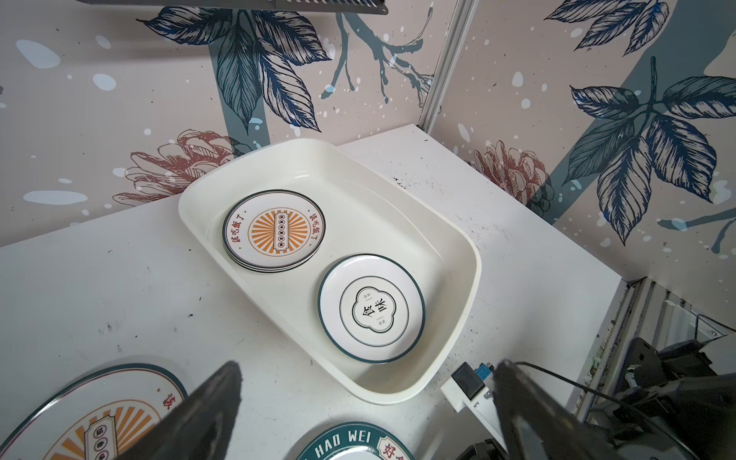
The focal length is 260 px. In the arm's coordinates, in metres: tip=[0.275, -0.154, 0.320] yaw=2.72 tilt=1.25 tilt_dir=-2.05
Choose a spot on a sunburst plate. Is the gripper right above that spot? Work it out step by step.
Sunburst plate: at (91, 418)
Spot straight below the gripper: below the picture
Offset right in the picture ≈ -0.268 m
Offset up in the picture ≈ 0.034 m
Picture right, in the arm's axes = (cos(yaw), sin(yaw)) = (cos(2.72), sin(2.72)) = (-0.912, 0.409)
Picture up, in the arm's axes = (-sin(yaw), cos(yaw)) = (-0.409, -0.912)
Move = offset right * picture right + offset up * picture up = -0.268 * (-0.912, 0.409) + 0.034 * (-0.409, -0.912) = (0.231, -0.141) m
Goal = tip + move = (0.275, -0.154) + (0.231, -0.141) = (0.506, -0.295) m
Distance to move = sqrt(0.231^2 + (-0.141)^2) = 0.271 m
Lined up (within 0.02 m)? 0.271 >= 0.02, so no
